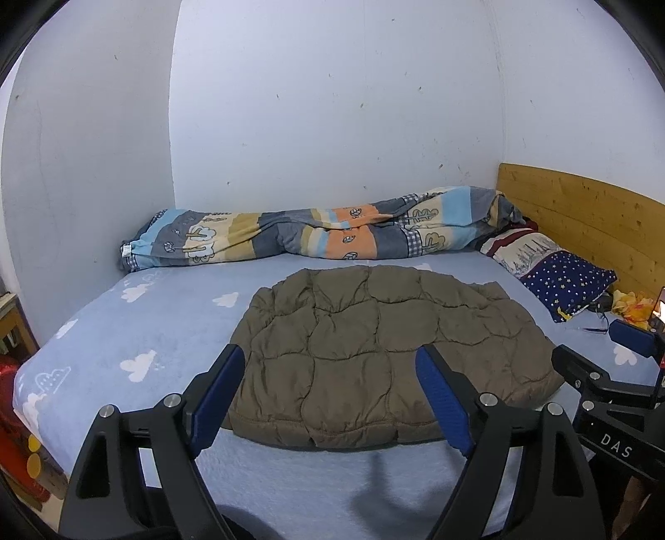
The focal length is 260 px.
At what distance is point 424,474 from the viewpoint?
228mm

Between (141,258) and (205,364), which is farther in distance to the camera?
(141,258)

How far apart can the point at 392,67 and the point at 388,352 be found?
138.4 cm

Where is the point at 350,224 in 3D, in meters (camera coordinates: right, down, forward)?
(0.072, -0.194, 0.926)

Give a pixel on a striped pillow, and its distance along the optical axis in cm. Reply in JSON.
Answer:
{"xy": [519, 245], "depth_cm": 78.4}

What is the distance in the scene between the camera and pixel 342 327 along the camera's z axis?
13.87 inches

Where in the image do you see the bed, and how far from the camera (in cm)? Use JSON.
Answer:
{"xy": [124, 332], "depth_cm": 47.1}

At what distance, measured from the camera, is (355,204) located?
129.4cm

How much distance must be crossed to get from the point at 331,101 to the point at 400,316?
1177 mm

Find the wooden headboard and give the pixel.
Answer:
(582, 224)

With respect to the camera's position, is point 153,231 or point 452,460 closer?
point 452,460

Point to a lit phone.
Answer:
[658, 307]

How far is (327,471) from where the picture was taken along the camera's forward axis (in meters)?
0.244

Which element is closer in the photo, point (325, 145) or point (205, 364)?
point (205, 364)

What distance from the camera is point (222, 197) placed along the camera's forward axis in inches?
49.36

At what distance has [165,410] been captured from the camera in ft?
0.205

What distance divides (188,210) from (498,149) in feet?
5.758

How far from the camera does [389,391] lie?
0.264 m

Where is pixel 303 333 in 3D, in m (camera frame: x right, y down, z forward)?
(-0.037, 0.078, 0.347)

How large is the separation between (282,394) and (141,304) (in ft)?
1.962

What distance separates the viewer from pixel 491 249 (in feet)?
2.853
